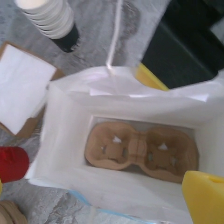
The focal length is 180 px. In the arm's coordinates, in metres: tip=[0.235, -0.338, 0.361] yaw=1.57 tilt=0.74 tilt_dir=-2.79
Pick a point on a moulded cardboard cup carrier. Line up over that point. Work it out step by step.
Moulded cardboard cup carrier: at (139, 151)
Spot straight below the gripper: (135, 162)
Offset right in the image ≈ 0.010 m
Offset up in the image ≈ 0.023 m
Image right, in the arm's axes = (cos(yaw), sin(yaw)) = (cos(1.57), sin(1.57)) = (0.001, 1.000)
Image up, in the arm's axes = (-sin(yaw), cos(yaw)) = (-1.000, 0.001)
Move = offset right × image right + offset up × image up = 0.010 × (0.001, 1.000) + 0.023 × (-1.000, 0.001) = (-0.023, 0.010) m
Goal = tip + move = (0.235, -0.338) + (-0.023, 0.010) = (0.212, -0.328) m
Distance to move = √((-0.023)² + 0.010²) = 0.025 m
Lined up already (within 0.02 m)? 0.025 ≥ 0.02, so no
